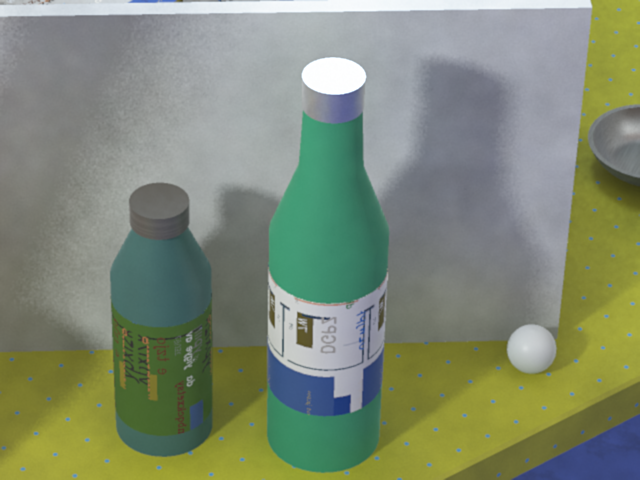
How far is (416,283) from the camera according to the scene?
1.36 metres

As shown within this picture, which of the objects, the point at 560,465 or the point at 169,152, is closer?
the point at 169,152

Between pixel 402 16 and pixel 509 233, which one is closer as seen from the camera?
pixel 402 16

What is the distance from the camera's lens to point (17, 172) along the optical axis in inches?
51.16

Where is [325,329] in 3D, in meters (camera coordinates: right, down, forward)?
(0.003, 0.045, 1.244)

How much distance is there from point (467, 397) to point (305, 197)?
19.7 centimetres

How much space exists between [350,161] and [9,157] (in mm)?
199

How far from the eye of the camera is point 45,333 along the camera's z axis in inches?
53.88

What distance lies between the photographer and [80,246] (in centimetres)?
133.2

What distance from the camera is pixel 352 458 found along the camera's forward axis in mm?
1304

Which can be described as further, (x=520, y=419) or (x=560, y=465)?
(x=560, y=465)

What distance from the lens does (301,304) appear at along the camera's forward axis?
4.061 ft

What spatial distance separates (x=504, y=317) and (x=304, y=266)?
196 mm

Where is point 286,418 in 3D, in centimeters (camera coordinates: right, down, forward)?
(-1.7, 9.2, 129.1)

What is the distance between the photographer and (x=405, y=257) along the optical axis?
4.431ft

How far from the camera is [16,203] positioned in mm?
1312

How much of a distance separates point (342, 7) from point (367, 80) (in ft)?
0.15
